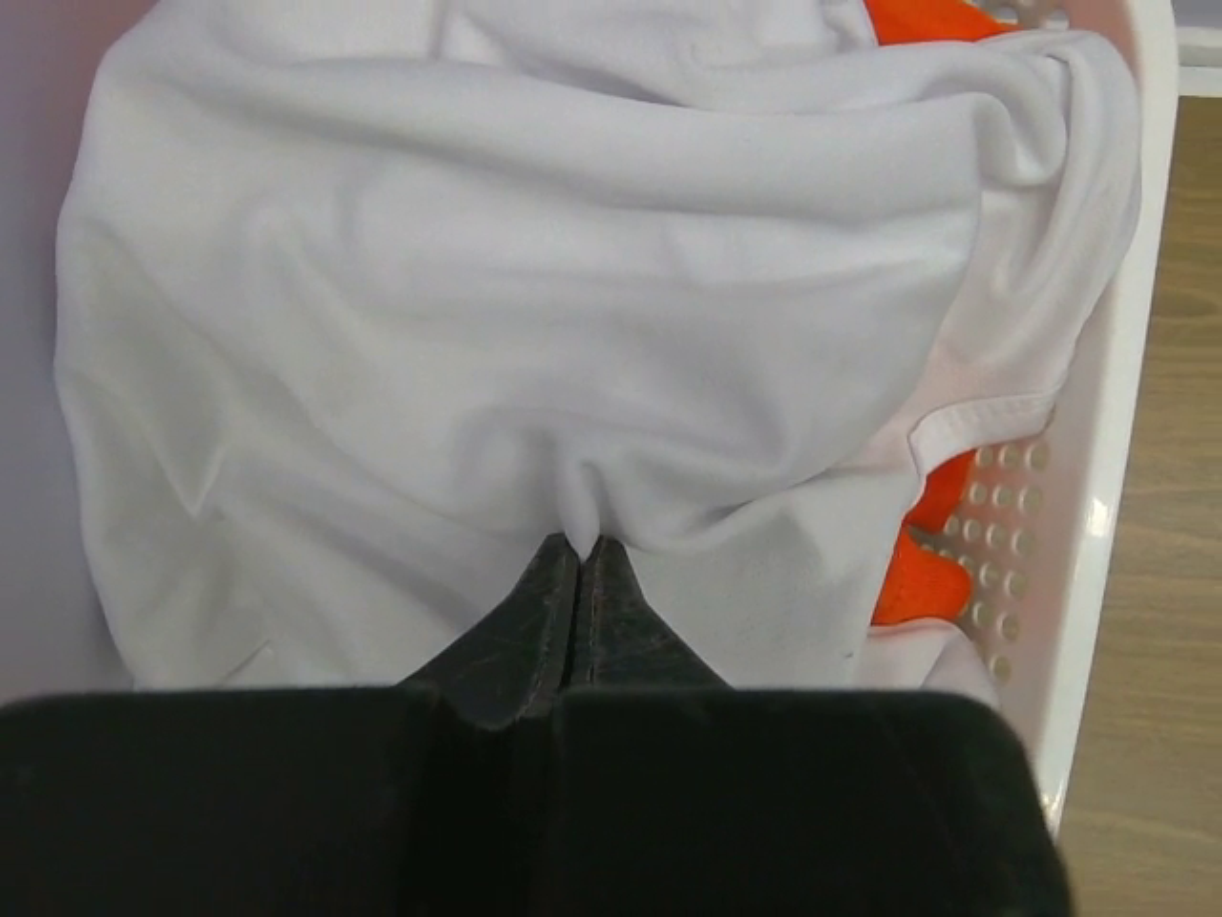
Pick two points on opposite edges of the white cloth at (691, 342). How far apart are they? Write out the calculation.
True size ≈ 22.9 cm
Edge pixels: (60, 342), (1072, 342)
Size in the image = 1072 - 60 = 1012 px
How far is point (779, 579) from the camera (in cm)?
16.0
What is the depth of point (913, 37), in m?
0.168
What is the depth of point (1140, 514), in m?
0.263
